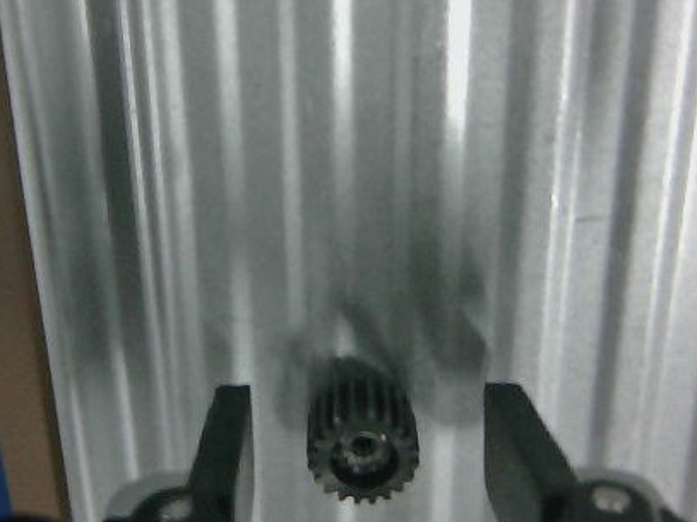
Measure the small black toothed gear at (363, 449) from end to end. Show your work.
True size ~ 2.5 cm
Edges: (363, 363), (363, 498)
Apparent size = 498 - 363 = 135 px
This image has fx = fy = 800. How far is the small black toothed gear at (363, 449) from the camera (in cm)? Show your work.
Distance from the camera = focal length * true size / apparent size = 800 * 2.5 / 135 = 14.8 cm
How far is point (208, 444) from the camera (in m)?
0.13
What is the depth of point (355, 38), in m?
0.14
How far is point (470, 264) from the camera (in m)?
0.15
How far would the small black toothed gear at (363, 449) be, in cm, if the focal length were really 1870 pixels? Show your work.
Distance from the camera = focal length * true size / apparent size = 1870 * 2.5 / 135 = 34.6 cm
